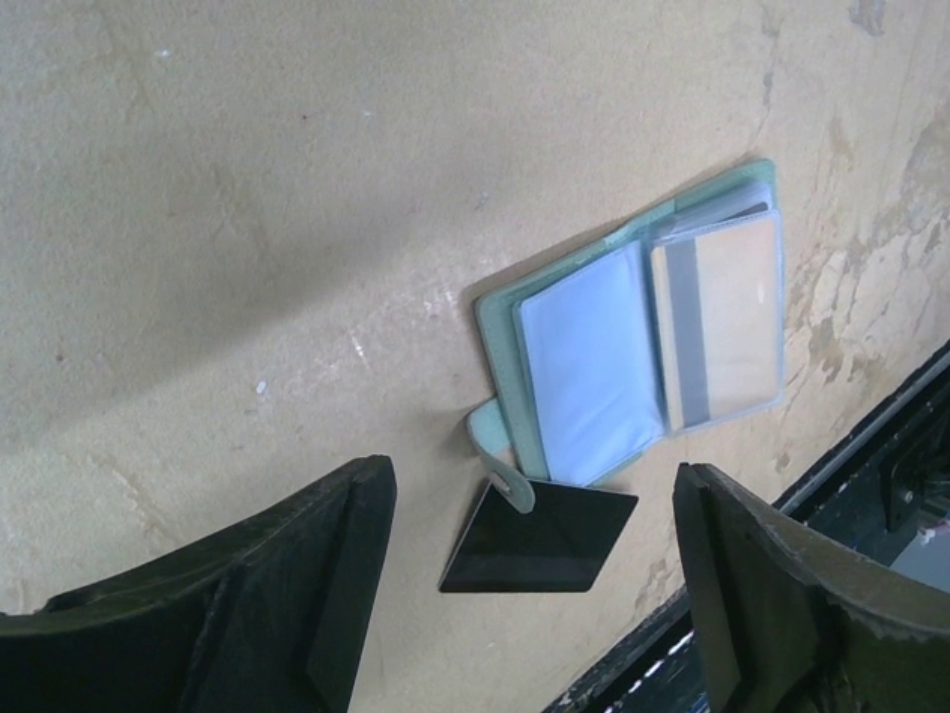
The side offset from the fingertips to the card holder at [627, 354] works out to 0.032 meters to the right.
Counting only the direction the gripper points, the card holder at [627, 354] is ahead of the jaw tips by 0.100 meters.
